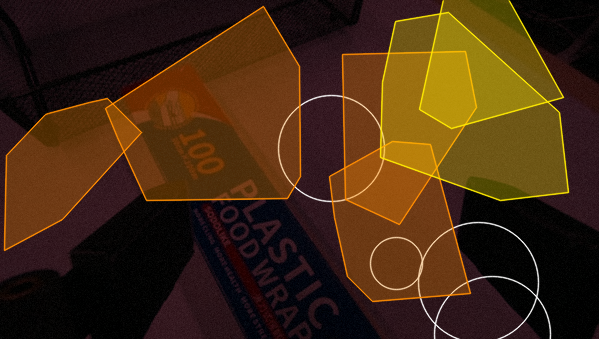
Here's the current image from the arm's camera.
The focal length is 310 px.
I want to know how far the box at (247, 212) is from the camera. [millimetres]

Approx. 164 mm

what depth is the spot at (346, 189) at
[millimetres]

Approx. 235 mm

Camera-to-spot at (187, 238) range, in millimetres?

Approx. 87 mm

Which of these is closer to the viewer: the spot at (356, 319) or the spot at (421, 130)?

The spot at (356, 319)

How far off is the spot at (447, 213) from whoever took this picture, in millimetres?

Approx. 229 mm

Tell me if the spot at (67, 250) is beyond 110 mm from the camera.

Yes

